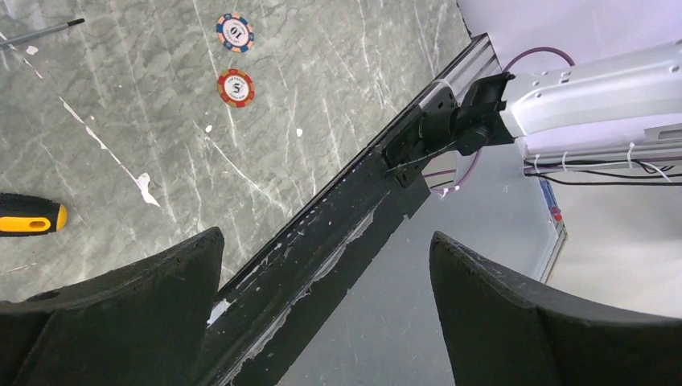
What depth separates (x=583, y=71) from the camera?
37.1cm

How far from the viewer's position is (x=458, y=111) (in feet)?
1.519

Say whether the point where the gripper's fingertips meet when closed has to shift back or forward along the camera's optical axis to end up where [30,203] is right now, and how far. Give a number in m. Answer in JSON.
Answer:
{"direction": "forward", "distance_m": 0.098}

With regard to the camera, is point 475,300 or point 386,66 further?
point 386,66

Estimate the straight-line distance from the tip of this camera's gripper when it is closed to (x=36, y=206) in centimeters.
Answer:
23.6

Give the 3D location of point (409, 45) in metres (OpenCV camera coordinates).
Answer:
(0.109, -0.233, 0.539)

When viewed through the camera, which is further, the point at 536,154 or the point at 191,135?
the point at 536,154

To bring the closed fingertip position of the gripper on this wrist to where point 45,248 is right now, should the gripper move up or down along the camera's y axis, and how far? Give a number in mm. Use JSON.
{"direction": "down", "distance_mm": 25}

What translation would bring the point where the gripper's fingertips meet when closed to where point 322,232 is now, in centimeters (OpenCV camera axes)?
(-1.6, 2.8, 28.1)

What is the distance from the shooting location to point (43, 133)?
0.888 feet

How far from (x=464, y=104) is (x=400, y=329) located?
13.03 inches

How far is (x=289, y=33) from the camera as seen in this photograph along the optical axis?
0.409 meters

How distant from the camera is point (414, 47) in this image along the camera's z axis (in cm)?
54.6

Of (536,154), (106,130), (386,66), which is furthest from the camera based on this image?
(536,154)

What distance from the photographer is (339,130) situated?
0.451 metres

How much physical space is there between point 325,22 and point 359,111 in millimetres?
120

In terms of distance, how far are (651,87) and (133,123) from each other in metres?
0.484

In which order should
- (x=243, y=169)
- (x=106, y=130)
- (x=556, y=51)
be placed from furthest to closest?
(x=556, y=51) → (x=243, y=169) → (x=106, y=130)

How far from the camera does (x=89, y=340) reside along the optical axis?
0.227 feet

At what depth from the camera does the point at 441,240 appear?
0.132 meters

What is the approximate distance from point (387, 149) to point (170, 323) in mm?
420

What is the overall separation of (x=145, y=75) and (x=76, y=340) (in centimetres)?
31.2

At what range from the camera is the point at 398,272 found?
51.0 cm

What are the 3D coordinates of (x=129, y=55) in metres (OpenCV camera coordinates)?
(-0.188, -0.125, 0.307)

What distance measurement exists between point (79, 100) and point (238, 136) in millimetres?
138

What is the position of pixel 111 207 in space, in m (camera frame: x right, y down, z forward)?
(-0.198, 0.010, 0.297)

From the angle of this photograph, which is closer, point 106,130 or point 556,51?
point 106,130
